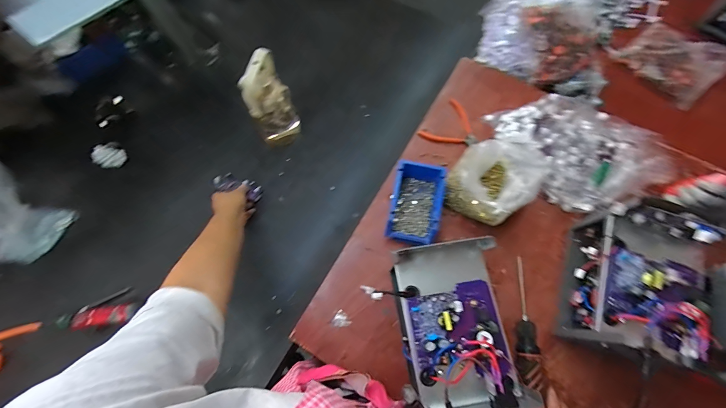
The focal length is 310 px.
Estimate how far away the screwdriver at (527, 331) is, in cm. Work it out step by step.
Edges: (520, 255), (531, 388)
Actual size across the view ≈ 24.8 cm
Size in the image = √((531 − 520)² + (388 − 255)²) = 133 px
Depth = focal length × actual size ÷ size in the image = 310 × 24.8 ÷ 133 = 57.8 cm
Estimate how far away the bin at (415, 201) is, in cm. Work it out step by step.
Edges: (422, 163), (408, 243)
Actual size across the view ≈ 17.1 cm
Size in the image = √((422 − 408)² + (243 − 163)²) = 81 px
Depth = focal length × actual size ÷ size in the image = 310 × 17.1 ÷ 81 = 65.4 cm
